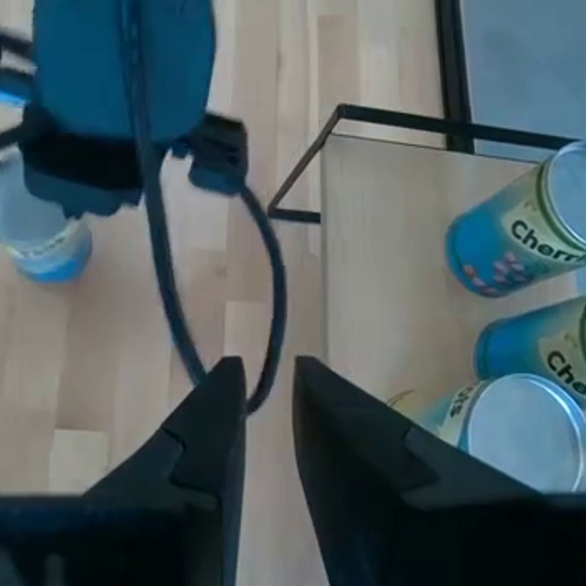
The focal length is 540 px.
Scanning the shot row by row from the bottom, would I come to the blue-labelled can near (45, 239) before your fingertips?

nope

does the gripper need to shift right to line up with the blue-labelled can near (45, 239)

nope

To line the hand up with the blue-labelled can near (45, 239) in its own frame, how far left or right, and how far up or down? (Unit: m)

0.128 m to the left, then 0.039 m down

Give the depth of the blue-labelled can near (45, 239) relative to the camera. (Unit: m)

about 0.376 m

